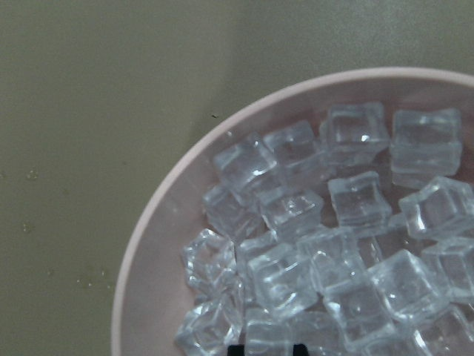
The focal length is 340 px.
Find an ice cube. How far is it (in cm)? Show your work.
Position in the image: (413, 297)
Endpoints: (390, 256), (425, 317)
Apparent size = √((425 − 390)² + (317 − 256)²) = 70 px
Physical size ≈ 2.9 cm
Distance from the camera = focal length × physical size ÷ apparent size = 340 × 2.9 ÷ 70 = 14.1 cm
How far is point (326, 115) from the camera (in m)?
0.141
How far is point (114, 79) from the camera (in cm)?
23.5
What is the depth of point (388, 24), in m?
0.210
